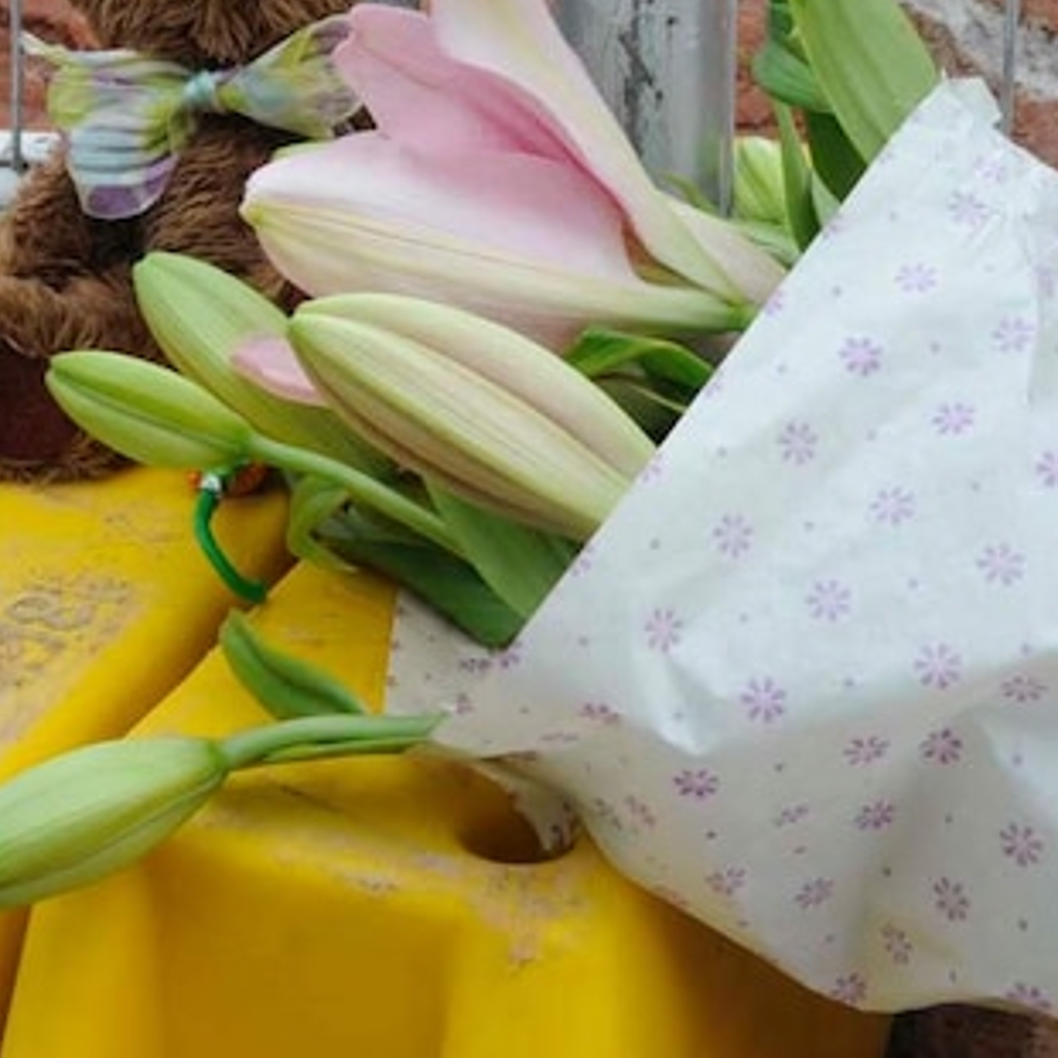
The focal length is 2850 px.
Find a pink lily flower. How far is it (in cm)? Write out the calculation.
Pixel: (499, 172)
Edges: (336, 63), (745, 322)
Apparent size = √((745 − 336)² + (322 − 63)²) = 484 px
Real size ≈ 12.8 cm
Depth = focal length × real size ÷ apparent size = 2850 × 12.8 ÷ 484 = 75.4 cm
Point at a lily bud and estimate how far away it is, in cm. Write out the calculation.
Pixel: (472, 407)
Edges: (291, 319), (629, 486)
Apparent size = √((629 − 291)² + (486 − 319)²) = 377 px
Real size ≈ 9.0 cm
Depth = focal length × real size ÷ apparent size = 2850 × 9.0 ÷ 377 = 68.0 cm
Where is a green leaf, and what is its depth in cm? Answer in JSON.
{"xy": [851, 35], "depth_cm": 75.9}
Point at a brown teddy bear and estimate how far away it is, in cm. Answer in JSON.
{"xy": [151, 104], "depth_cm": 94.9}
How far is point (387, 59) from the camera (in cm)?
75.4
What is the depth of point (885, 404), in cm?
63.4
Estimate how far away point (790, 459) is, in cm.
63.1
